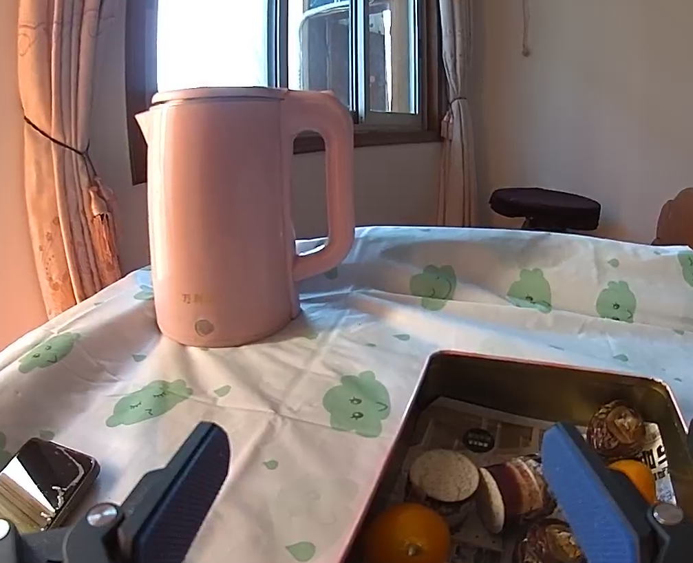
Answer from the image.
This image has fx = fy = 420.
- I need to know: is the tin at pixel (533, 374) over 0.5 m from the camera?
- No
- I need to know: is pixel (409, 182) over 3 m from the camera?
- No
- I need to know: is pixel (60, 241) over 0.3 m from the camera?
- Yes
- I need to know: is pixel (35, 206) over 0.3 m from the camera?
- Yes
